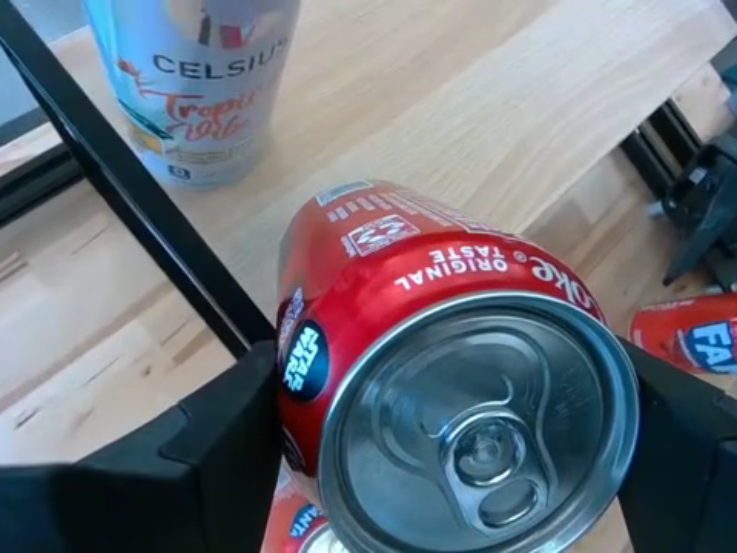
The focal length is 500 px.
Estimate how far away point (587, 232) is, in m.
0.472
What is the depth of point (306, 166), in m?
0.234
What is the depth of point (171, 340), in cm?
34.1
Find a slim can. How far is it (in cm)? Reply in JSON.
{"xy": [195, 52], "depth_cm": 11.8}
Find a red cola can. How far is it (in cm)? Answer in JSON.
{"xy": [458, 383], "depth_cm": 7.8}
